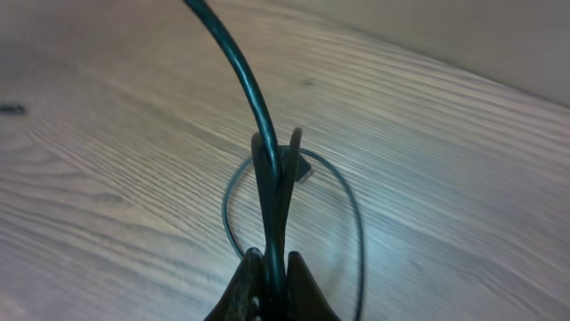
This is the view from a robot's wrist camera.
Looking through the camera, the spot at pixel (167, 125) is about 11.1 inches away.
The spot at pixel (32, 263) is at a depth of 10.1 inches.
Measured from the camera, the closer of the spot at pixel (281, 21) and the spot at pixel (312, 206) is the spot at pixel (312, 206).
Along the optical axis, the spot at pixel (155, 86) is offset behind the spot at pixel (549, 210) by 2.6 inches.
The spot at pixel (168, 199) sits 10.3 inches from the camera.
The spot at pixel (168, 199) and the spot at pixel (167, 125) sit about 2.9 inches from each other.
